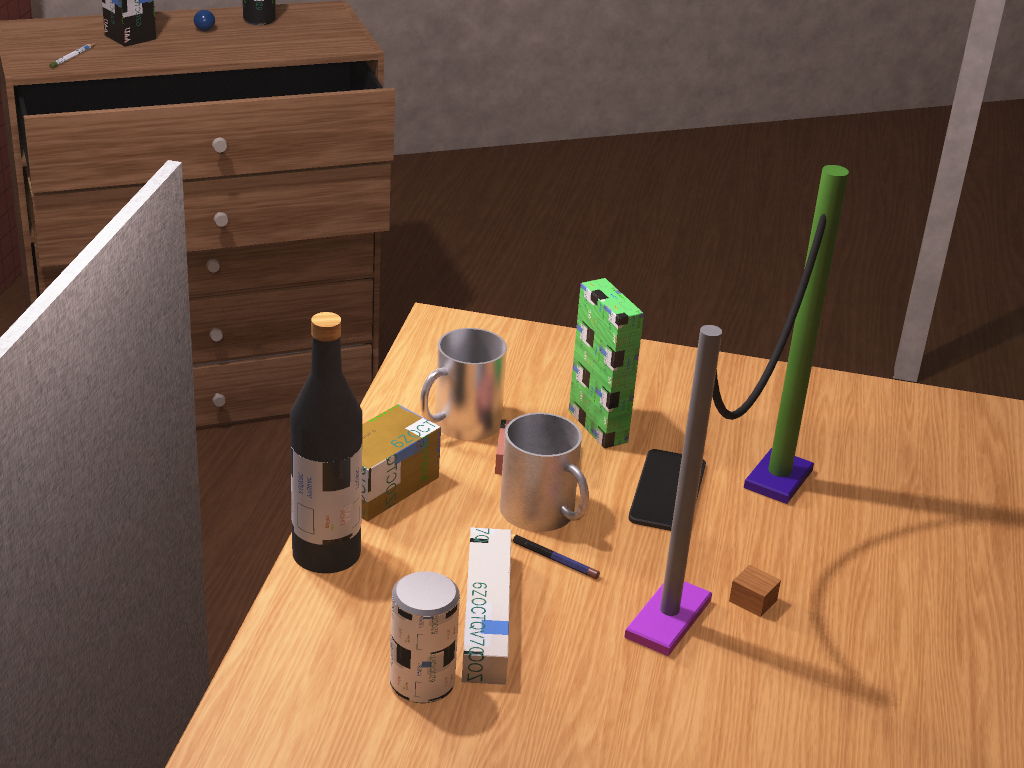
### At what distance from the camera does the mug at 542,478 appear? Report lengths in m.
1.83 m.

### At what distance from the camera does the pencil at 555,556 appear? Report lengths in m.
1.82 m.

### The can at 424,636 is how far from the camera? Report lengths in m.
1.57 m.

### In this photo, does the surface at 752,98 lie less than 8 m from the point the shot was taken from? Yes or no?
Yes.

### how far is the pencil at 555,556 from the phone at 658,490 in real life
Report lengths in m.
0.18 m.

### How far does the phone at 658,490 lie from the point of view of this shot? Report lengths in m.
1.93 m.

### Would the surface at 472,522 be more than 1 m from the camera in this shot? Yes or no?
Yes.

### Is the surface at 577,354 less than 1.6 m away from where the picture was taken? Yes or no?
No.

